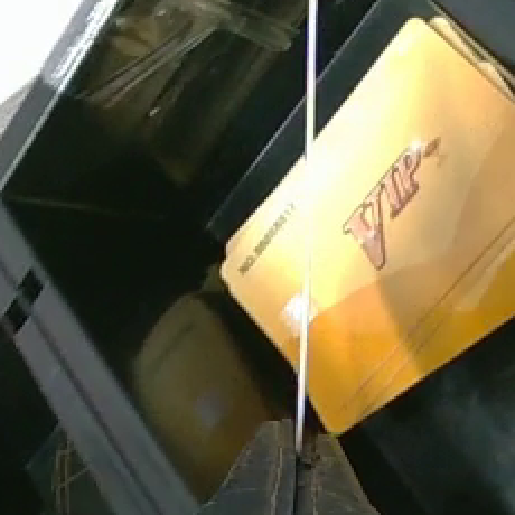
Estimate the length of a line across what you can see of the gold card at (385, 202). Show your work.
True size ≈ 6.6 cm
Opposite edges: (329, 122), (482, 338)
Size in pixels = sqrt((482 - 329)^2 + (338 - 122)^2) = 265 px
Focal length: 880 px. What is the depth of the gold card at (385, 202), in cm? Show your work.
Distance from the camera = focal length * true size / size in pixels = 880 * 6.6 / 265 = 21.9 cm
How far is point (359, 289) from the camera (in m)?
0.215
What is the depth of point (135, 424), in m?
0.185
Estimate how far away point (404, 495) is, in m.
0.236
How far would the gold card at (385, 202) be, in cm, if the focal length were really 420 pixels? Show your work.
Distance from the camera = focal length * true size / size in pixels = 420 * 6.6 / 265 = 10.5 cm
